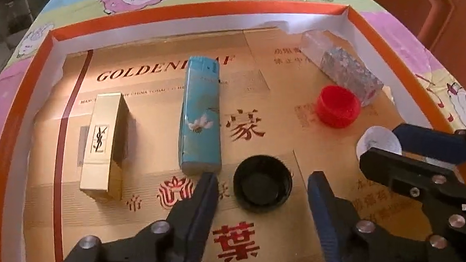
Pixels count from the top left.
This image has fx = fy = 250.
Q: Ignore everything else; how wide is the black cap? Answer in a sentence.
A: It's about 3.1 cm across.
